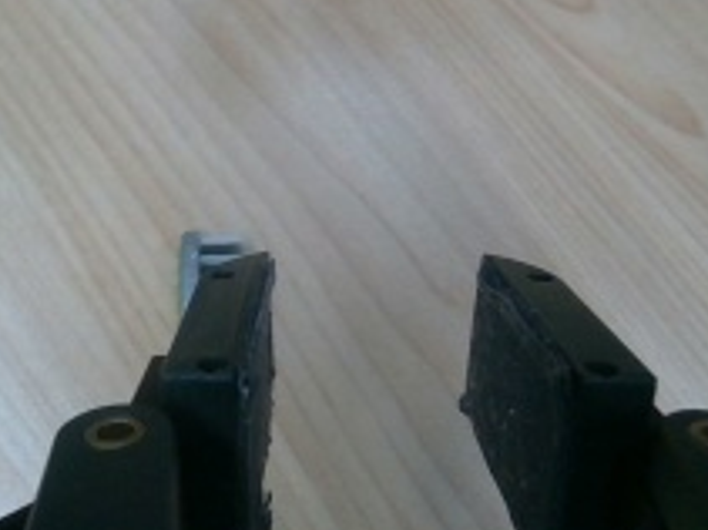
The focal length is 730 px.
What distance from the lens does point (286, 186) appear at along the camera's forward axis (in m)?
0.202

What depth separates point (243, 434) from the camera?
0.253ft

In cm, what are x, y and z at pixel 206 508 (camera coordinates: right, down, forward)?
(-1.6, 2.7, 7.8)

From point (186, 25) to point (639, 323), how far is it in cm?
15.4

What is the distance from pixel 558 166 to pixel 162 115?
114 mm

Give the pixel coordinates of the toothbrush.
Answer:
(209, 246)

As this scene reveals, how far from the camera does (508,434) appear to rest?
0.307ft

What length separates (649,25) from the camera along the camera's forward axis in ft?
0.763

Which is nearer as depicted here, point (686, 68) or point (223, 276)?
point (223, 276)

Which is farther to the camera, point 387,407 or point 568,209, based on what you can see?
point 568,209

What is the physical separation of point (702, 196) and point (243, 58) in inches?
5.49

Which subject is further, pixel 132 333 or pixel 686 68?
pixel 686 68

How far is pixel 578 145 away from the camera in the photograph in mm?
218

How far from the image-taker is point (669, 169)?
0.724 feet

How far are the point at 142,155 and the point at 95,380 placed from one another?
2.46 inches

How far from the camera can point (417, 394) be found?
0.192m

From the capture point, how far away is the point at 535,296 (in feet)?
0.309

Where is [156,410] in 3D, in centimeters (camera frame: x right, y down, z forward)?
(-2.1, 1.5, 7.4)
